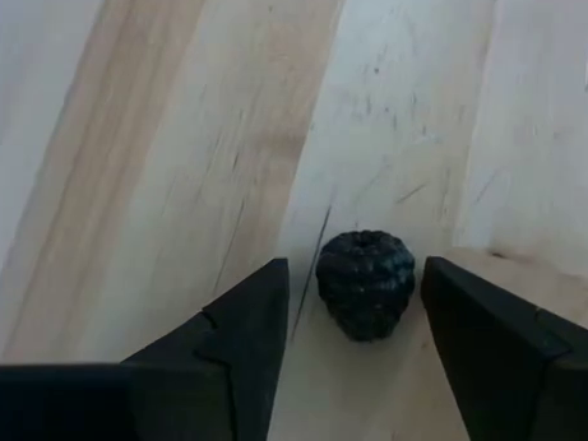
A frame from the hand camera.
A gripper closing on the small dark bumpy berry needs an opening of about 2.2 centimeters.
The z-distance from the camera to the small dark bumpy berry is 9.2 centimeters.
